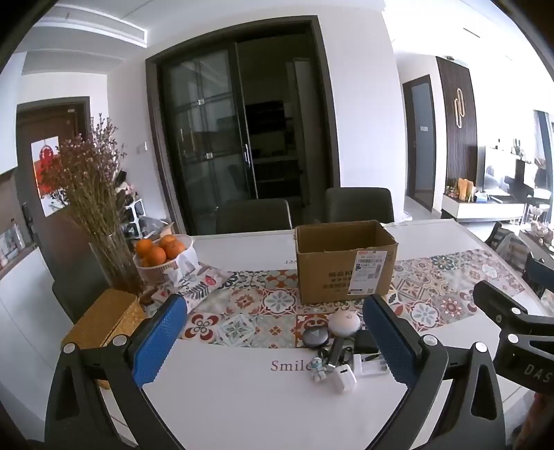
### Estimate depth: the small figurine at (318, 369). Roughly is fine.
around 0.3 m

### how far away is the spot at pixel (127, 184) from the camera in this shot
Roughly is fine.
around 1.8 m

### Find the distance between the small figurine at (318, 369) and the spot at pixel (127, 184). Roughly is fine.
around 2.3 m

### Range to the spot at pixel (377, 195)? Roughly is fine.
around 1.0 m

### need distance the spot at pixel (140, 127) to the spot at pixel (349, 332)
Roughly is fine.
around 2.2 m

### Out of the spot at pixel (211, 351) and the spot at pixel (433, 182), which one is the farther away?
the spot at pixel (433, 182)

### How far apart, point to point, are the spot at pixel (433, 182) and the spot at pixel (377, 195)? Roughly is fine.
around 2.4 m

